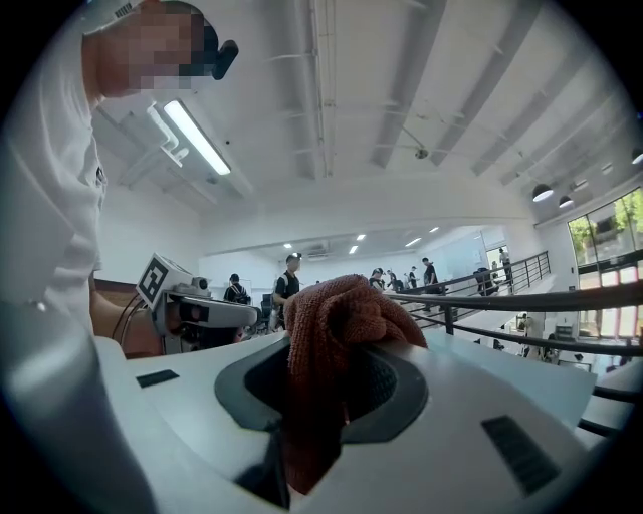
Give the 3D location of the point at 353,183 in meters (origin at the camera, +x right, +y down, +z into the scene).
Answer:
(0.598, -1.479, 2.905)

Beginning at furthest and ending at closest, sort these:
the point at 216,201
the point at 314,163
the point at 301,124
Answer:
the point at 216,201 → the point at 314,163 → the point at 301,124

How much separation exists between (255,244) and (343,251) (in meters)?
3.46

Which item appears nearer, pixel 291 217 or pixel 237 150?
pixel 237 150

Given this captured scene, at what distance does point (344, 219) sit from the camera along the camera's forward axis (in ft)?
9.10

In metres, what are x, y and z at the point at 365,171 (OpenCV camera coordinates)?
(0.878, -1.795, 2.929)

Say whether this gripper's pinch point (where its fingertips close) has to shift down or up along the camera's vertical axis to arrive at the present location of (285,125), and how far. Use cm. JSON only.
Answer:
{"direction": "up", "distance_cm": 196.8}

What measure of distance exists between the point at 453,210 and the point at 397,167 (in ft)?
5.36

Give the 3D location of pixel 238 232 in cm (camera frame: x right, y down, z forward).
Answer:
(-170.9, -45.6, 278.0)

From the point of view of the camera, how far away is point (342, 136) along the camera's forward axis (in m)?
2.16

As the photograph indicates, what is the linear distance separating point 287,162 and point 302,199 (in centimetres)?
76.2

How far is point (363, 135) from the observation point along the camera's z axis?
85.93 inches

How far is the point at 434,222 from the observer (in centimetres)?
275.2

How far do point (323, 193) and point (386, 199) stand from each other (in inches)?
50.50

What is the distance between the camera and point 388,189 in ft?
9.41

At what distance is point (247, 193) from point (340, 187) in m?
1.89

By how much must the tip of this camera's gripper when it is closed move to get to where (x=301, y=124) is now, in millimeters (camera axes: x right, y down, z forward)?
(-323, -2000, 1729)

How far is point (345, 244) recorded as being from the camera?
553.2 centimetres

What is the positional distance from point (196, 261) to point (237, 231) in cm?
110.1

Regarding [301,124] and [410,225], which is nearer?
[301,124]

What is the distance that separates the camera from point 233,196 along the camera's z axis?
2.90 metres

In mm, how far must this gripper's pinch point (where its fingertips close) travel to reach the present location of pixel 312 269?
5758

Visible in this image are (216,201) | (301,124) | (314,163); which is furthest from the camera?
(216,201)

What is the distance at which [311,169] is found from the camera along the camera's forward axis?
9.189 ft

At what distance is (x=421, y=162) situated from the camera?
2842 millimetres

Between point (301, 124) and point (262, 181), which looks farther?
point (262, 181)

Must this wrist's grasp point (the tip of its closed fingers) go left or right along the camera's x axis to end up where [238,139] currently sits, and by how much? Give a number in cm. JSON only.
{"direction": "left", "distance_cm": 128.3}
